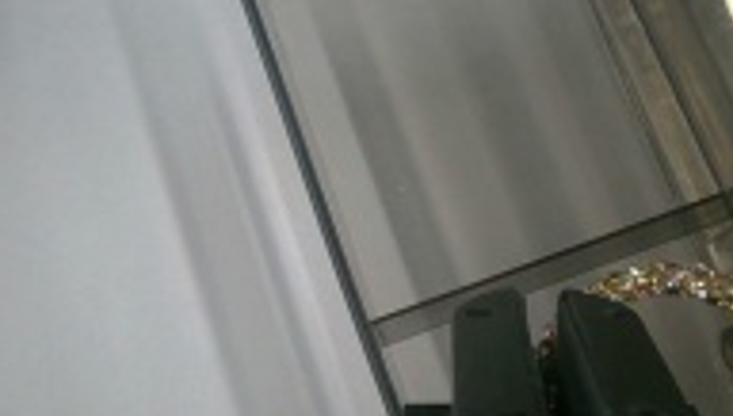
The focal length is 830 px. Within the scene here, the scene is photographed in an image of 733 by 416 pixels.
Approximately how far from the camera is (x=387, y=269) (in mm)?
178

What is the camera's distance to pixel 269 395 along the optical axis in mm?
170

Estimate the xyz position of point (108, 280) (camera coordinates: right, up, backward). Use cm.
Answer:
(-5.4, -1.6, -18.0)

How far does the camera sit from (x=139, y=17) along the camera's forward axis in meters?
0.202

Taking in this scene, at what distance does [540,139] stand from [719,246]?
47 mm

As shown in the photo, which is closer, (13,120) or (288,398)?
(288,398)

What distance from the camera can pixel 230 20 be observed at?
200 millimetres

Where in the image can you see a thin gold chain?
(696, 291)

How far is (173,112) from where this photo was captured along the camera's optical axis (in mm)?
193

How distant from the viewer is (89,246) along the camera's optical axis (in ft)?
0.599

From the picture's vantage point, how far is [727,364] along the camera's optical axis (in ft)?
0.545

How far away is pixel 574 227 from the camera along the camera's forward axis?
7.07 inches

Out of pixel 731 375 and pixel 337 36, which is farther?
pixel 337 36

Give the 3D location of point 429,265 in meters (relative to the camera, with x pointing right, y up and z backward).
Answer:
(0.014, -0.013, -0.178)

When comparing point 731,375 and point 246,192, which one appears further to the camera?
point 246,192

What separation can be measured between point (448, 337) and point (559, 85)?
65 mm

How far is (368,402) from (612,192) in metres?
0.071

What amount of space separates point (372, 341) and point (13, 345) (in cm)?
7.3
